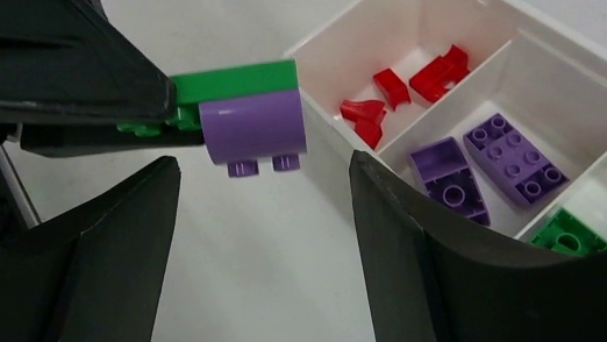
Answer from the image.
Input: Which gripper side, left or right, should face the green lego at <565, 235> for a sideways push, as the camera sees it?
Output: right
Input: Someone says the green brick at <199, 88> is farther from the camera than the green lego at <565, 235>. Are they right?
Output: no
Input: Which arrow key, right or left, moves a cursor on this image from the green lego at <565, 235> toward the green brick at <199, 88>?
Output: left
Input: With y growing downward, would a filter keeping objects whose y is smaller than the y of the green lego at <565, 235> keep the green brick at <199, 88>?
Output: yes
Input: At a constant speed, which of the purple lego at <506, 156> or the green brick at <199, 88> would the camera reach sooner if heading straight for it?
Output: the green brick
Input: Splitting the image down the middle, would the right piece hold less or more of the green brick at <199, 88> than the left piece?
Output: less
